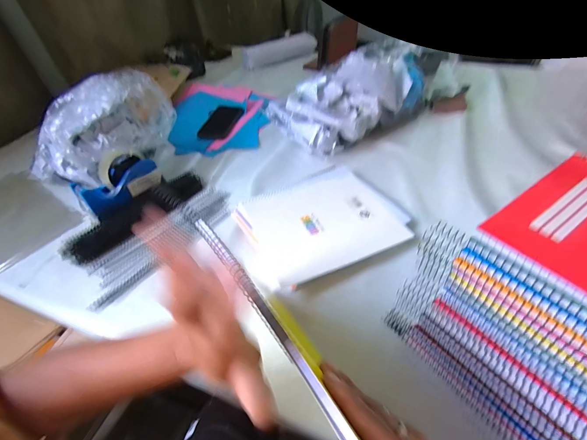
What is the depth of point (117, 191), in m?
0.535
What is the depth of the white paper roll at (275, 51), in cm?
107.3
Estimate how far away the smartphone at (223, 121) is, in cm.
80.0
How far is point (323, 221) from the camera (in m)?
0.502
